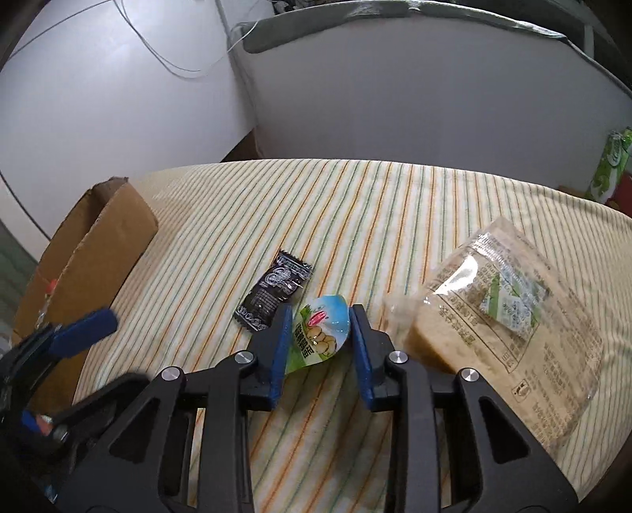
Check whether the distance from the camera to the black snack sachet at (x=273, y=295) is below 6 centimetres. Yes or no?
no

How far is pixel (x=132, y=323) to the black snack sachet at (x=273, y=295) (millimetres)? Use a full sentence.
The straight-line distance between pixel (x=132, y=323) and the black snack sachet at (x=273, y=295) is 129 millimetres.

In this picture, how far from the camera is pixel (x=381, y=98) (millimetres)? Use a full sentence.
The camera is separated from pixel (x=381, y=98) by 497 millimetres.

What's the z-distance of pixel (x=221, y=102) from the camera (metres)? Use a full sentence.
The distance from the camera to pixel (x=221, y=102) is 0.503 metres.

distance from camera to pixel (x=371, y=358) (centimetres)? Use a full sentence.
Along the camera's viewing axis, pixel (x=371, y=358) is 7.7 centimetres out.

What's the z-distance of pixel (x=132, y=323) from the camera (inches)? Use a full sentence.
Pixel (x=132, y=323) lies at roughly 5.7 inches from the camera.

